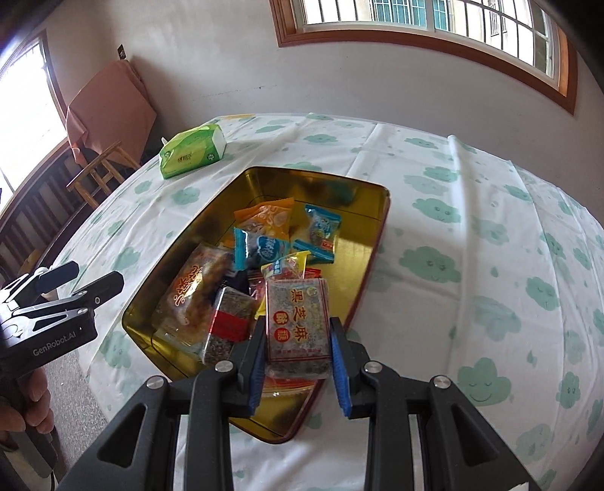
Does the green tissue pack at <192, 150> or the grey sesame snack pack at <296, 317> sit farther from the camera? green tissue pack
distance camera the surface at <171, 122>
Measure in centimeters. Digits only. 166
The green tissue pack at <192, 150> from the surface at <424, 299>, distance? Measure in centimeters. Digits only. 45
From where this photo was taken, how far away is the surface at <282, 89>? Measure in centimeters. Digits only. 107
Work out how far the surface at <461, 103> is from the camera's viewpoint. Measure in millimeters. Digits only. 667
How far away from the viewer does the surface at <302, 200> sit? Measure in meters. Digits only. 0.29
